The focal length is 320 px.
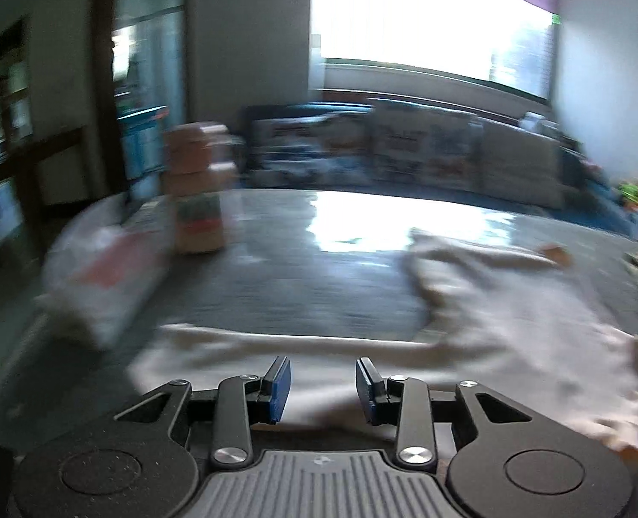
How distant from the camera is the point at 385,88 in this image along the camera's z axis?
2163 mm

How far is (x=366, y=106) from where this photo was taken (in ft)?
5.61

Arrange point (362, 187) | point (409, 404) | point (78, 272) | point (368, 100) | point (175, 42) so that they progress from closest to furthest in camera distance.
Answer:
point (409, 404), point (78, 272), point (362, 187), point (368, 100), point (175, 42)

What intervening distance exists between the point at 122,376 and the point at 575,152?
2.67 metres

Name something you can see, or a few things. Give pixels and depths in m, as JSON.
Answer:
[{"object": "white bag", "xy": [102, 278], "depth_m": 0.232}]

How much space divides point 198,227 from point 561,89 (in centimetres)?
309.6

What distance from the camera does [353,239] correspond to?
0.40 m

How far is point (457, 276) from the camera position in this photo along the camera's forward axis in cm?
31.8

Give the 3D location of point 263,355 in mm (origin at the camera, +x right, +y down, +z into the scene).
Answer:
(-44, 75, 240)

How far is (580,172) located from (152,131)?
3817mm

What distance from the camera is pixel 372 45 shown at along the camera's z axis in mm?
2116

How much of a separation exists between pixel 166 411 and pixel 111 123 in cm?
261.7

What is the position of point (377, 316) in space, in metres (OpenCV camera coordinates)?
(0.053, 0.052, 0.282)

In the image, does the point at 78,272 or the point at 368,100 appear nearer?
the point at 78,272

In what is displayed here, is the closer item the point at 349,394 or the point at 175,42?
the point at 349,394

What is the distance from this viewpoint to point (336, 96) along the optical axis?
6.207 ft

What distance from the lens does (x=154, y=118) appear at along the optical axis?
2.85 m

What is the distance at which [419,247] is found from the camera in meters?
0.39
